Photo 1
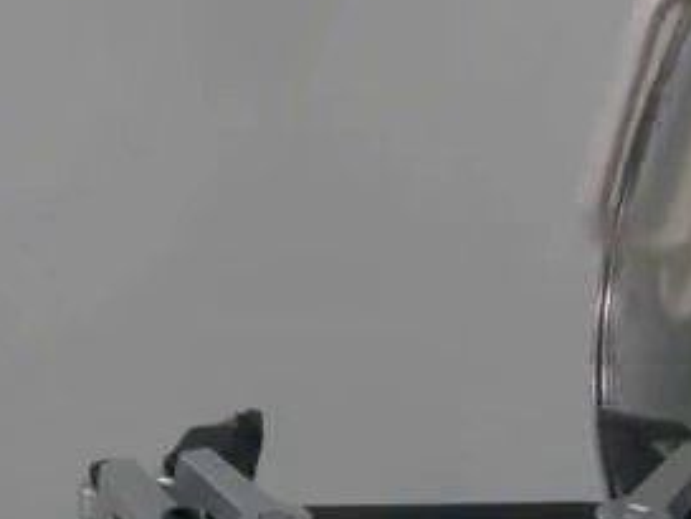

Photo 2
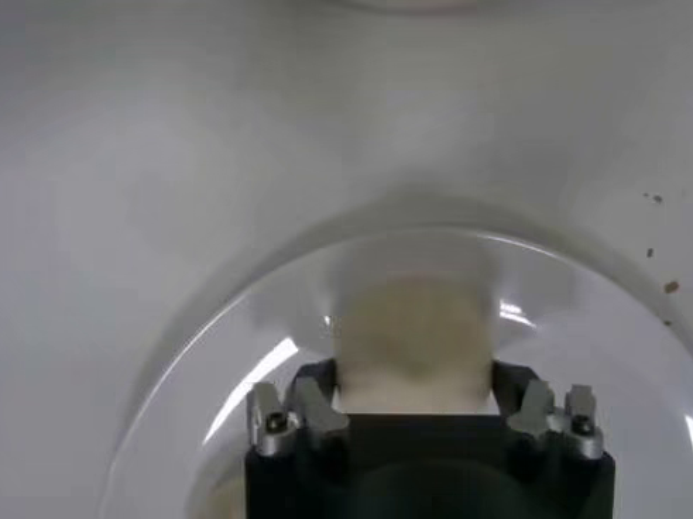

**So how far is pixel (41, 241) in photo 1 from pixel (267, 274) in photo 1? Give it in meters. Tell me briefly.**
Roughly 0.160 m in a straight line.

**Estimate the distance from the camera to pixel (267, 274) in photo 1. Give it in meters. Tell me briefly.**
Maybe 0.601 m.

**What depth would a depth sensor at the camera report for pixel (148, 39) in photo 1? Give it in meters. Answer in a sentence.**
It's 0.584 m away.

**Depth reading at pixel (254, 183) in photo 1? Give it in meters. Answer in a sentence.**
That's 0.594 m.

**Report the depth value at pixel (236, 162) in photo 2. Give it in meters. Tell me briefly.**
0.260 m, roughly.

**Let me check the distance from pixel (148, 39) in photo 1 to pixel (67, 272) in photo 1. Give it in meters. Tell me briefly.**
About 0.174 m.

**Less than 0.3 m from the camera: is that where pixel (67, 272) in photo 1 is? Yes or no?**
No

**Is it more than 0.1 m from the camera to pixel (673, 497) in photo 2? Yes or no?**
Yes

